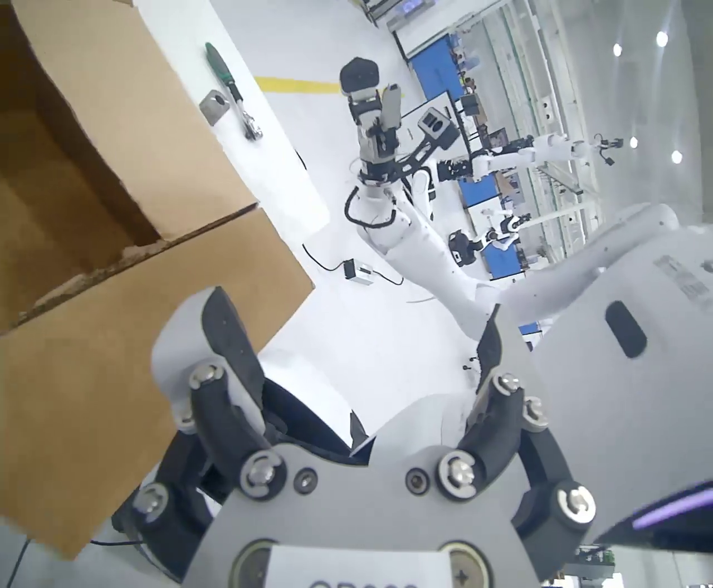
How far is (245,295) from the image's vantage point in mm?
263

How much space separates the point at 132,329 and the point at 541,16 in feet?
25.352

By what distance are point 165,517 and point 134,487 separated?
15.3 centimetres

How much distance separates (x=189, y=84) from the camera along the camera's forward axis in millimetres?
449

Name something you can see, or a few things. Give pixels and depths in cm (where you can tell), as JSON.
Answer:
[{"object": "wrench", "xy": [233, 94]}, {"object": "box", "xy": [112, 233]}, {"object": "block", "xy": [214, 105], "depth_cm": 43.7}]

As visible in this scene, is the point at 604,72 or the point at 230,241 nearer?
the point at 230,241

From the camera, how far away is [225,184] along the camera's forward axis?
281 millimetres

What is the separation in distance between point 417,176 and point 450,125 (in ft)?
6.243

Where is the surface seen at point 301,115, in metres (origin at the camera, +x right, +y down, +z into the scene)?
(-0.456, -1.285, 1.871)

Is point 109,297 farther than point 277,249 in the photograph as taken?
No

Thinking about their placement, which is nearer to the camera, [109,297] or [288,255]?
[109,297]

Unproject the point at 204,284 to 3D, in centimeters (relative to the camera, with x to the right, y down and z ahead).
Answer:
(-14.3, -0.8, 23.3)

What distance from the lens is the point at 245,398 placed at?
3.36 inches

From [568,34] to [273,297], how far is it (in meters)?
7.650

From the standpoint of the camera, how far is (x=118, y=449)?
159 millimetres

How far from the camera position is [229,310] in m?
0.104

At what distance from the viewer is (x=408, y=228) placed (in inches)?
19.50

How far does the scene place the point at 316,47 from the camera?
91.92 inches
